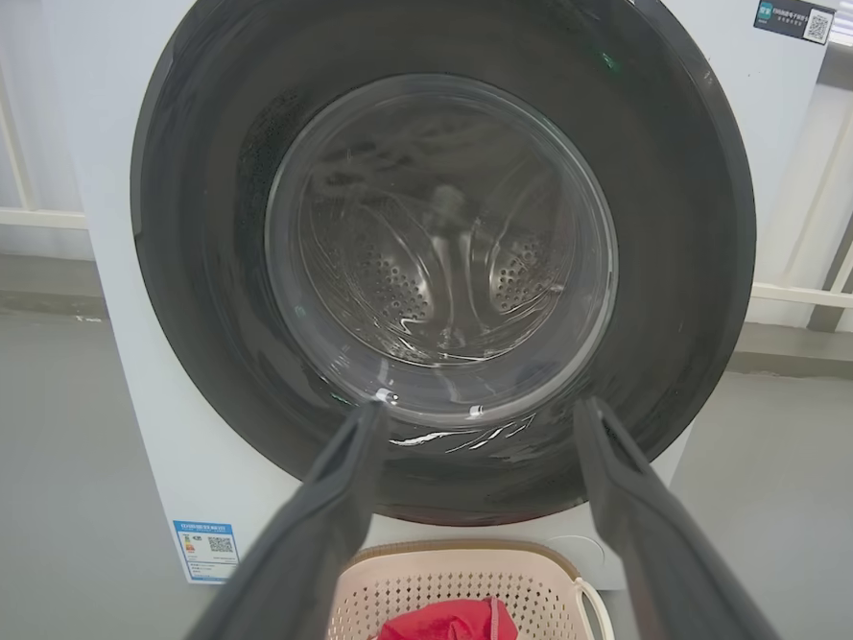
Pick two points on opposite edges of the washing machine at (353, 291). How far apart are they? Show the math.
Physical size ~ 54.9 cm
Opposite edges: (105, 291), (748, 291)
Size in pixels = 748 - 105 = 643 px
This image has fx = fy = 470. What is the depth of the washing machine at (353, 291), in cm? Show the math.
Distance = focal length * physical size / size in pixels = 470 * 54.9 / 643 = 40.1 cm
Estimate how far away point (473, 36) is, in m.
0.314
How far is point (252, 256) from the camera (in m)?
0.408
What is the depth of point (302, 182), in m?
0.401
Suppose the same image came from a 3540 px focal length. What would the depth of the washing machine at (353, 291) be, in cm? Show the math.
Distance = focal length * physical size / size in pixels = 3540 * 54.9 / 643 = 302.2 cm
